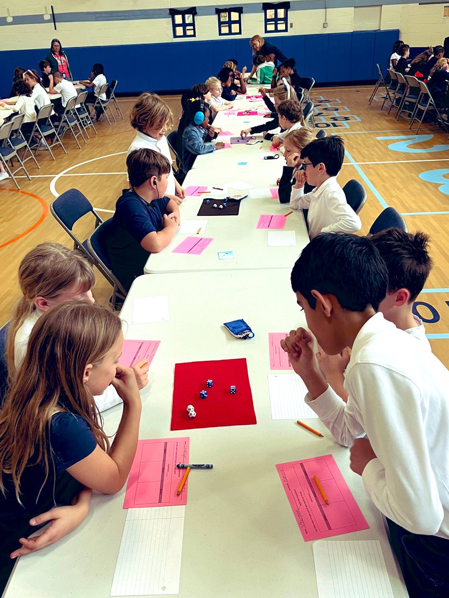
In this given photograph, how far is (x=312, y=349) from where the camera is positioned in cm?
156

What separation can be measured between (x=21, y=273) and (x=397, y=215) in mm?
1834

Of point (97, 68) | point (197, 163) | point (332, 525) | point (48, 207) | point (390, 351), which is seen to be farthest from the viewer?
point (97, 68)

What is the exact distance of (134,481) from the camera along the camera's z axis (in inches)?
60.1

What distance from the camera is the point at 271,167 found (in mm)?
4564

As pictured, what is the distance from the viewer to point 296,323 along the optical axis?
7.18ft

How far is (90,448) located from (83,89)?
11.1 meters

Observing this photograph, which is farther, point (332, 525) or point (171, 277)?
point (171, 277)

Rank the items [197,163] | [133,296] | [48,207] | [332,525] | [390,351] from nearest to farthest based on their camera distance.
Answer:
[390,351] → [332,525] → [133,296] → [197,163] → [48,207]

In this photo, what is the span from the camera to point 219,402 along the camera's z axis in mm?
1799

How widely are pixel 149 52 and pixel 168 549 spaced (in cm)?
1426

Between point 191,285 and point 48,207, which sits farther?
point 48,207

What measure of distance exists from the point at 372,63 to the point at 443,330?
480 inches

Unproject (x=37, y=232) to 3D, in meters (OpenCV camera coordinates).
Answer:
(-2.05, -0.73, 5.68)

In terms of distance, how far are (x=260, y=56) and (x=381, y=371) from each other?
32.8ft

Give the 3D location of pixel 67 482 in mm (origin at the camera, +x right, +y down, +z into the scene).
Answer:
(-438, 513, 1470)

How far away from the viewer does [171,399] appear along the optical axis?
183cm

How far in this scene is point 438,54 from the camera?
9.67 meters

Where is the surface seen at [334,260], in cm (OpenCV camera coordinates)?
(27, -10, 129)

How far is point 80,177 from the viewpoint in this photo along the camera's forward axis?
751 centimetres

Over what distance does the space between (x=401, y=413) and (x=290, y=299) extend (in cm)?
133

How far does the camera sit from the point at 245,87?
9.25 meters

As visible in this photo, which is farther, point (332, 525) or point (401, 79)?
point (401, 79)
